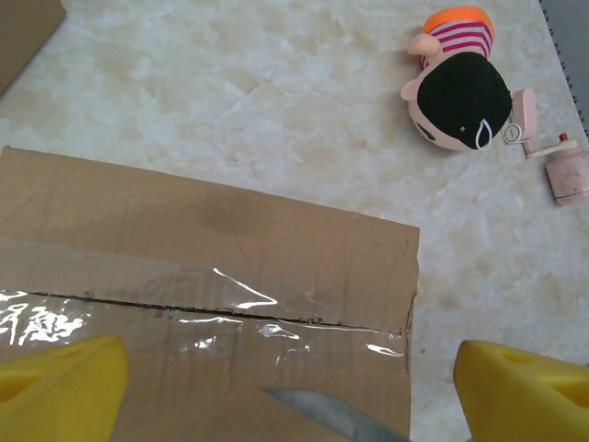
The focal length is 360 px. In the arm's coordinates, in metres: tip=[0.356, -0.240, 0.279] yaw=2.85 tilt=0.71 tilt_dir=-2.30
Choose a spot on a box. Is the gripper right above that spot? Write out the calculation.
Box: pixel (236, 292)
Where the gripper would land: (224, 323)
Error right in the image ≈ 0.006 m
Error up in the image ≈ 0.015 m
Image right, in the arm's axes = (cos(yaw), sin(yaw)) = (cos(2.85), sin(2.85)) = (-0.958, 0.287)
Image up, in the arm's axes = (-sin(yaw), cos(yaw)) = (-0.287, -0.958)
Move = error right × image right + error up × image up = 0.006 × (-0.958, 0.287) + 0.015 × (-0.287, -0.958) = (-0.010, -0.013) m
Target = tip + move = (0.356, -0.240) + (-0.010, -0.013) = (0.346, -0.253) m
Length of the move = √((-0.010)² + (-0.013)²) = 0.016 m
Lined up (within 0.02 m)? 0.016 < 0.02, so yes
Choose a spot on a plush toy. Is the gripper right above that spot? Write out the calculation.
Plush toy: pixel (458, 98)
Where the gripper would land: (224, 323)
Error right in the image ≈ 0.248 m
Error up in the image ≈ 0.211 m
Image right, in the arm's axes = (cos(yaw), sin(yaw)) = (cos(2.85), sin(2.85)) = (-0.958, 0.287)
Image up, in the arm's axes = (-sin(yaw), cos(yaw)) = (-0.287, -0.958)
Move = error right × image right + error up × image up = 0.248 × (-0.958, 0.287) + 0.211 × (-0.287, -0.958) = (-0.298, -0.131) m
Target = tip + move = (0.356, -0.240) + (-0.298, -0.131) = (0.058, -0.371) m
Length of the move = √((-0.298)² + (-0.131)²) = 0.326 m
Lined up (within 0.02 m)? 0.326 ≥ 0.02, so no
